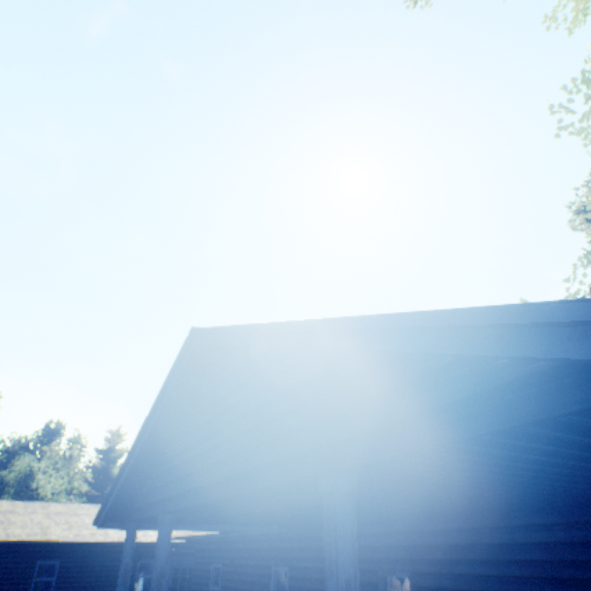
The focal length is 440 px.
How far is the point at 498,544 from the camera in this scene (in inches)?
287

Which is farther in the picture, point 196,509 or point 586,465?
point 196,509

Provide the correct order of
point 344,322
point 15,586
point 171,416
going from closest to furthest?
point 344,322, point 171,416, point 15,586

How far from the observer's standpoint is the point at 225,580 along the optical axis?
15542 millimetres

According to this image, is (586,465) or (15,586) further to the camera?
(15,586)

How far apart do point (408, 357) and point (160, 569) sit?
617cm

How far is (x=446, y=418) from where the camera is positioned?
275 cm

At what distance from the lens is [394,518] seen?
8557mm

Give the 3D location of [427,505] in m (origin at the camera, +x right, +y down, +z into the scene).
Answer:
(1.91, 3.05, 6.24)

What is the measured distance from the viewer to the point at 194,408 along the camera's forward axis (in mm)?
7306

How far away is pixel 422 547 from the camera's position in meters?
8.61

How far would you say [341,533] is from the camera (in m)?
3.39

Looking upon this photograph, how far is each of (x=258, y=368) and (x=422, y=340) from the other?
3364 mm

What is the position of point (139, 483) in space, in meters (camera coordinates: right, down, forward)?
(-3.07, 3.75, 8.68)

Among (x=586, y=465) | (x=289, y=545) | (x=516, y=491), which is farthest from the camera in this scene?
(x=289, y=545)

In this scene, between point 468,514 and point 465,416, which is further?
point 468,514

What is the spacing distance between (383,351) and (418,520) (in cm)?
781

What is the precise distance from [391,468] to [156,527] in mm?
8426

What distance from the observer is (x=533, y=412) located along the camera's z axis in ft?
7.44

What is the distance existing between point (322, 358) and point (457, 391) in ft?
5.49

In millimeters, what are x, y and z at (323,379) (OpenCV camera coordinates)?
(270, 804, 4110)

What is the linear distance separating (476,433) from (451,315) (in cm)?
86

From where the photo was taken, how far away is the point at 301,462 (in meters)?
4.06
